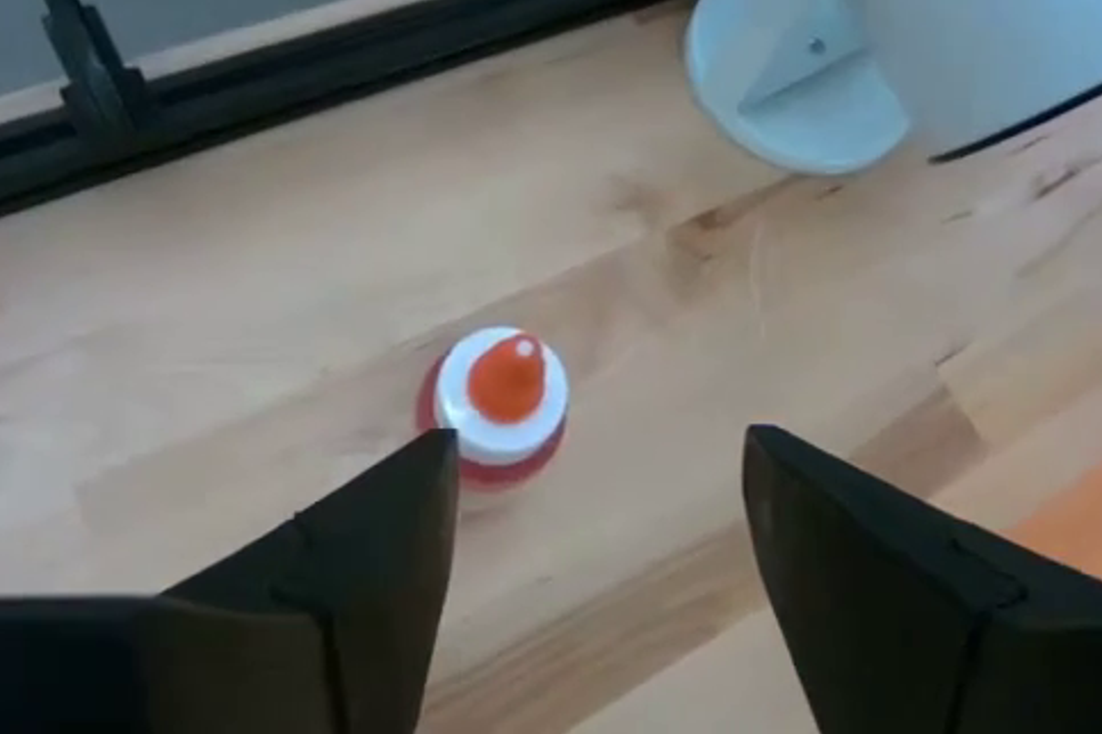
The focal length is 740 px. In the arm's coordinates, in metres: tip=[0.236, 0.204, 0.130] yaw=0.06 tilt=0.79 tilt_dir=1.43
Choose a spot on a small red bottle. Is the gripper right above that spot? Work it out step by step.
Small red bottle: pixel (493, 406)
Where the gripper would land: (484, 576)
Offset right in the picture ≈ -0.012 m
Offset up in the picture ≈ 0.023 m
Picture right, in the arm's axes = (cos(yaw), sin(yaw)) = (cos(0.06), sin(0.06)) = (0.998, 0.060)
Picture up, in the arm's axes = (-sin(yaw), cos(yaw)) = (-0.060, 0.998)
Move = offset right × picture right + offset up × picture up = -0.012 × (0.998, 0.060) + 0.023 × (-0.060, 0.998) = (-0.013, 0.022) m
Goal = tip + move = (0.236, 0.204) + (-0.013, 0.022) = (0.223, 0.226) m
Length of the move = √((-0.013)² + 0.022²) = 0.026 m
Lined up (within 0.02 m)? 0.026 ≥ 0.02, so no
